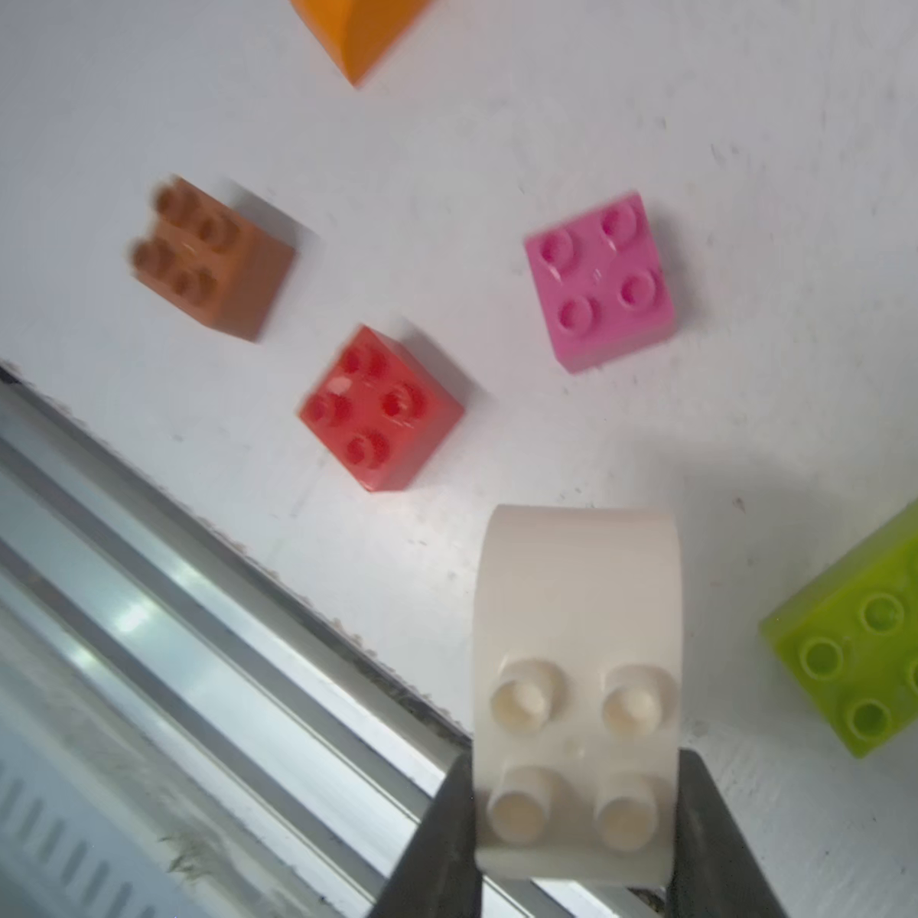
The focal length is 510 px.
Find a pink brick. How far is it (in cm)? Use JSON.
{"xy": [596, 259], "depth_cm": 12.6}
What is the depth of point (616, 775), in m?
0.075
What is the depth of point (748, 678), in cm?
13.6
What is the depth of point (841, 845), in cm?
13.1
